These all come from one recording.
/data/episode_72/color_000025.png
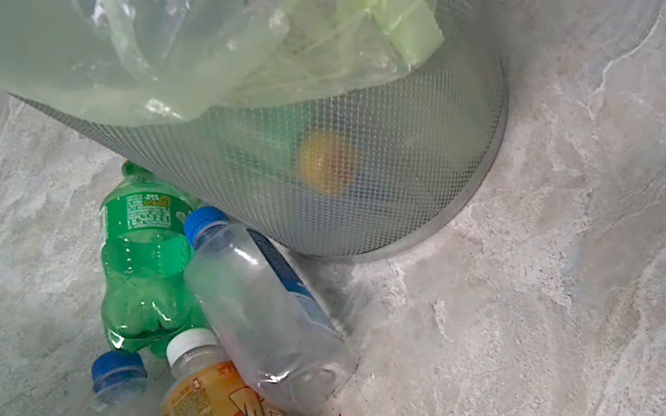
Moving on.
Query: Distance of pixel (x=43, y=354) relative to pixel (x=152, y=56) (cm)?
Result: approximately 41.5 cm
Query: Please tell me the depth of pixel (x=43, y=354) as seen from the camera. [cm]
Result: approximately 50.6 cm
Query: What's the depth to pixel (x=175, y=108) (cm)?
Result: approximately 18.3 cm
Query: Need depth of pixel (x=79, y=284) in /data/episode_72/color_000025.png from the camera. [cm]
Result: approximately 52.1 cm
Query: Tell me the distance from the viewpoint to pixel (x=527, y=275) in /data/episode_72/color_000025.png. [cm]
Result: approximately 30.9 cm
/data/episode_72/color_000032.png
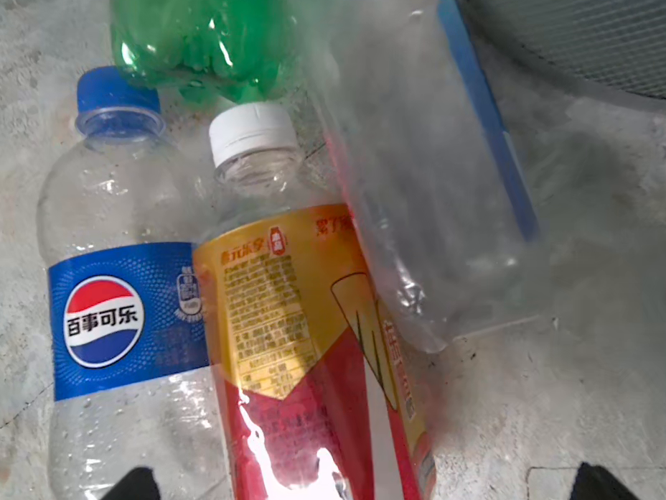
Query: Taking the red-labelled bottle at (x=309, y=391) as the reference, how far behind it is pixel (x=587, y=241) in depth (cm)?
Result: approximately 3.0 cm
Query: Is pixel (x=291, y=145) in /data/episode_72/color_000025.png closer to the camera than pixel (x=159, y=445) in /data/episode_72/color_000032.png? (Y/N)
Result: N
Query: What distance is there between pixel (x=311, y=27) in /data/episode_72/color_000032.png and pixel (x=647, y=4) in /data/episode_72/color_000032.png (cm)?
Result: approximately 8.8 cm
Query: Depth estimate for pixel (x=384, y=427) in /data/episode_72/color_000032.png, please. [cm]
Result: approximately 13.6 cm
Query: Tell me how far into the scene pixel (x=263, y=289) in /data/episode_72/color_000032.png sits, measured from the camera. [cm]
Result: approximately 14.0 cm
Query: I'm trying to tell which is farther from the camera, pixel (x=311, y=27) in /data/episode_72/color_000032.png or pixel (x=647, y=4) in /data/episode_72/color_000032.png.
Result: pixel (x=311, y=27) in /data/episode_72/color_000032.png
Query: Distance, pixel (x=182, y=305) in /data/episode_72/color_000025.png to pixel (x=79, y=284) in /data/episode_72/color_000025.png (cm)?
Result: approximately 16.7 cm
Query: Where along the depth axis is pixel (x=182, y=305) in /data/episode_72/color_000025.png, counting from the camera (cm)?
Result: approximately 39.6 cm
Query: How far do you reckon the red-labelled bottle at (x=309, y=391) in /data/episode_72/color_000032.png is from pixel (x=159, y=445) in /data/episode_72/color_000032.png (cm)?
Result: approximately 5.6 cm
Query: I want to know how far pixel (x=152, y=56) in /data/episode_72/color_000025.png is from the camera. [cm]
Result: approximately 16.5 cm
